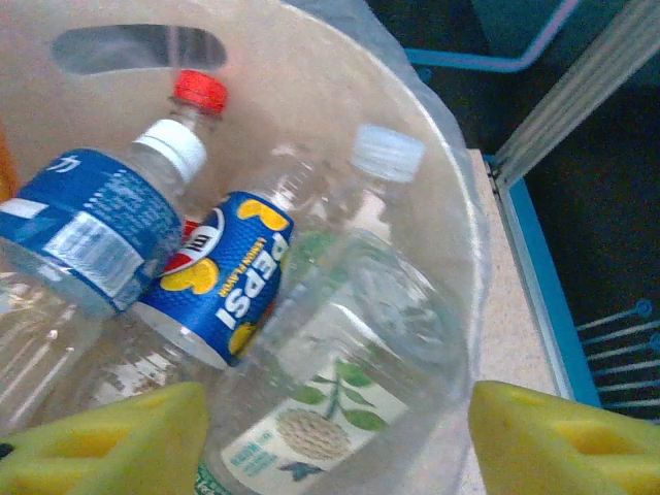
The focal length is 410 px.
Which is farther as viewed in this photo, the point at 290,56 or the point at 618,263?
the point at 618,263

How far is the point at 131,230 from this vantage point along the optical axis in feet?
0.512

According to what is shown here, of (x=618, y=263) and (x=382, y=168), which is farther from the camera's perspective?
(x=618, y=263)

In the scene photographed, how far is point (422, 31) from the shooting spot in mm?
404

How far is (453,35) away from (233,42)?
0.283 m

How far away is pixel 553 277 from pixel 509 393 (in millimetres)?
521

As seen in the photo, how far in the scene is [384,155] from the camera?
0.613ft

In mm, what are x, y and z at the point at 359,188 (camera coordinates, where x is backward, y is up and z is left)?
(-201, 31, -14)

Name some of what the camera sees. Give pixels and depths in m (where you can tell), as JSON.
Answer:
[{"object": "blue-and-yellow Pepsi-labelled bottle", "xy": [228, 279], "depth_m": 0.190}, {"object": "red cap", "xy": [201, 91], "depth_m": 0.231}, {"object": "pale cap", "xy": [388, 154], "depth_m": 0.186}, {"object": "clear bag liner", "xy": [454, 206]}]

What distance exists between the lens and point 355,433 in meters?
0.130

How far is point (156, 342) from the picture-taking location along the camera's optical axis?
178mm

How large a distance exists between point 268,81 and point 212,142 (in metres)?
0.075

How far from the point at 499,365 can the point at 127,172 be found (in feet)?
1.437

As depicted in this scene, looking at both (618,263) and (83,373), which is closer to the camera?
(83,373)

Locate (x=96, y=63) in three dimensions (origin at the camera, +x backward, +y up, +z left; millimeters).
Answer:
(-222, 105, 131)

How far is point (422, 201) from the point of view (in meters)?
0.182

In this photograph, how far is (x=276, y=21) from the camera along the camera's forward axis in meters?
0.203

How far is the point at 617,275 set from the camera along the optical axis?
17.64 inches
